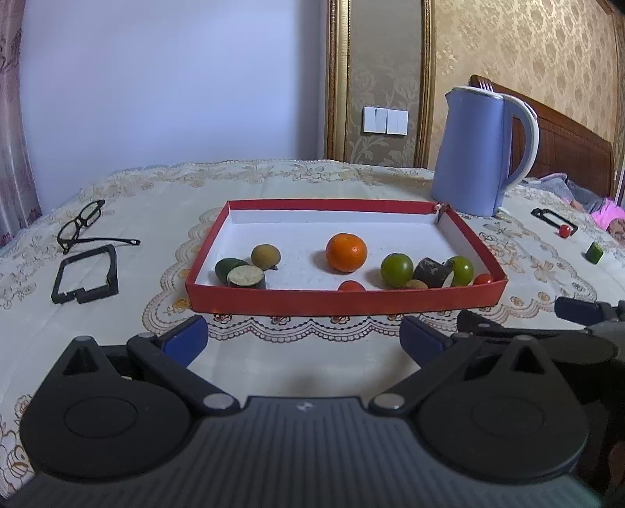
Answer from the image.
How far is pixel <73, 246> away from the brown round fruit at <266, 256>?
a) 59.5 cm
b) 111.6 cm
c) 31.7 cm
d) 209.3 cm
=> c
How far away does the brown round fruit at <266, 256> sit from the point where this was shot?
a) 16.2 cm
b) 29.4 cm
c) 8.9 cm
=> b
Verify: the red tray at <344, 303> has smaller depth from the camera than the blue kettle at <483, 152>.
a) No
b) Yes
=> b
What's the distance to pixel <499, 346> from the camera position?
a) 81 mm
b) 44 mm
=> a
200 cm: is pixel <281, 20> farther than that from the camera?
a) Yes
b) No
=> b
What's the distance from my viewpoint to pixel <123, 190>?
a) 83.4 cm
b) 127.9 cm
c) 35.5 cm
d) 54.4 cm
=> d
